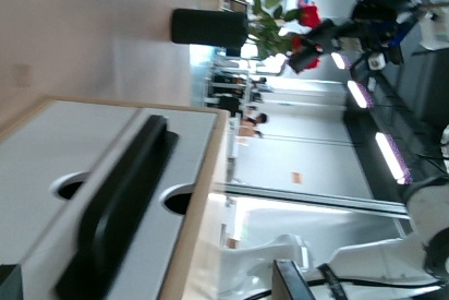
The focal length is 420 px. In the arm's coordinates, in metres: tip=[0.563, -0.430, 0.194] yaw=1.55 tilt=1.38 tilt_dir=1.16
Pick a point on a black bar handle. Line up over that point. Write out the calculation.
Black bar handle: at (118, 206)
Spot straight below the gripper: left of the image
Error right in the image ≈ 0.079 m
Error up in the image ≈ -0.039 m
Image right, in the arm's axes = (cos(yaw), sin(yaw)) = (cos(1.55), sin(1.55)) = (0.021, 1.000)
Image up, in the arm's axes = (-sin(yaw), cos(yaw)) = (-1.000, 0.021)
Move = error right * image right + error up * image up = 0.079 * (0.021, 1.000) + (-0.039) * (-1.000, 0.021) = (0.041, 0.078) m
Goal = tip + move = (0.563, -0.430) + (0.041, 0.078) = (0.604, -0.352) m
Distance to move = sqrt(0.041^2 + 0.078^2) = 0.088 m
Lined up before moving (within 0.02 m)? 0.088 >= 0.02, so no
